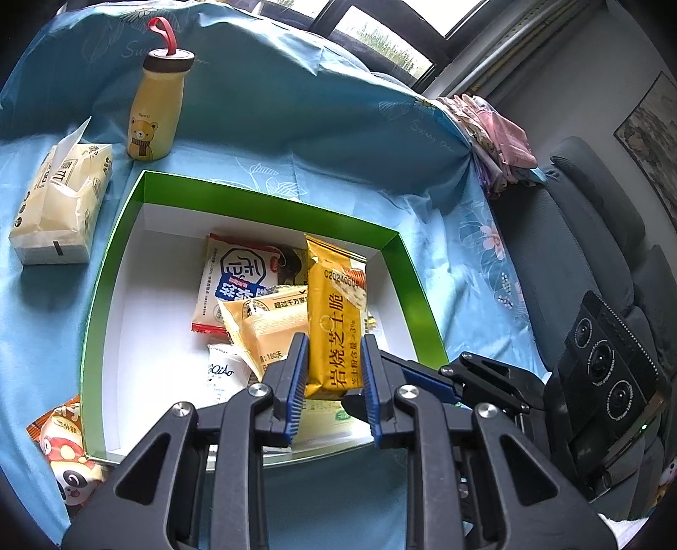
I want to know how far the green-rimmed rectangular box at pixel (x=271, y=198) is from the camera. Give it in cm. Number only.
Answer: 21.2
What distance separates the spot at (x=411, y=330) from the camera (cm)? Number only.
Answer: 25.6
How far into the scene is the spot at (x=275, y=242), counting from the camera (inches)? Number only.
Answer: 10.1
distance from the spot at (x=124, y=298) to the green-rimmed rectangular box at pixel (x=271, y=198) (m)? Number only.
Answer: 0.151
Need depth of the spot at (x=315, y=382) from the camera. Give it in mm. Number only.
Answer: 106
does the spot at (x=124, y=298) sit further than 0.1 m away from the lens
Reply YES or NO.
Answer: YES
